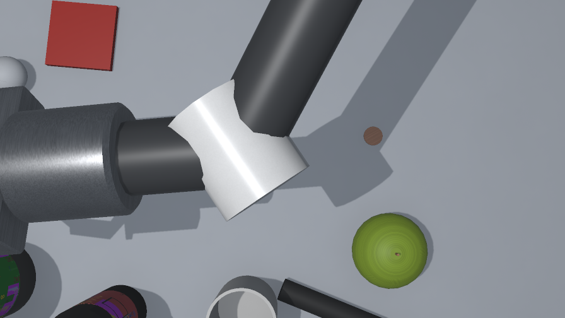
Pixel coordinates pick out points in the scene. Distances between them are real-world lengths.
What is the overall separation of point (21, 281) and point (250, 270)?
246mm

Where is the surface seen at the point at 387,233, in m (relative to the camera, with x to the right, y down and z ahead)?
(0.107, 0.076, 0.591)

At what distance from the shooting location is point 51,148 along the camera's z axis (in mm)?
334

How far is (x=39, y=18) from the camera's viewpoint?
675 mm

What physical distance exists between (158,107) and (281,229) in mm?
199

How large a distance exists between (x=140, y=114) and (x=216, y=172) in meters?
0.36

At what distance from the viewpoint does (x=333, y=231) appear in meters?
0.66

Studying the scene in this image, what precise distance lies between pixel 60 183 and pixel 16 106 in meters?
0.07

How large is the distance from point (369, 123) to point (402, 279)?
0.18 meters

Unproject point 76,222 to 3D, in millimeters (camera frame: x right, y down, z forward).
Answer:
(-235, 72, 660)

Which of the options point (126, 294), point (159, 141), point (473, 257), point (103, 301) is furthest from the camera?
point (473, 257)

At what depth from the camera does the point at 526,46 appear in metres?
0.67

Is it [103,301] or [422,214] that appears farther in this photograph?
[422,214]

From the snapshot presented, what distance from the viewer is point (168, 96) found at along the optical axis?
0.67m

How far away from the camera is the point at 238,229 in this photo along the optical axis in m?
0.66

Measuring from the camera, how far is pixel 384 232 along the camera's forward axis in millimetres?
592

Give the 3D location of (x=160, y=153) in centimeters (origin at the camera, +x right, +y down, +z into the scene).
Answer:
(-7.2, -0.3, 34.0)

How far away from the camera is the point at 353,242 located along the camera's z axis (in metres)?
0.62

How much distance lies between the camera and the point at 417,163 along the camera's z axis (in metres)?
0.67

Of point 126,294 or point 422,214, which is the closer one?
point 126,294

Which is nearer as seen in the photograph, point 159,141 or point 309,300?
point 159,141

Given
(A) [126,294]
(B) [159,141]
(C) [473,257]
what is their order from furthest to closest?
(C) [473,257] → (A) [126,294] → (B) [159,141]

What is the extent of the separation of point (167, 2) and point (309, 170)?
0.843 ft
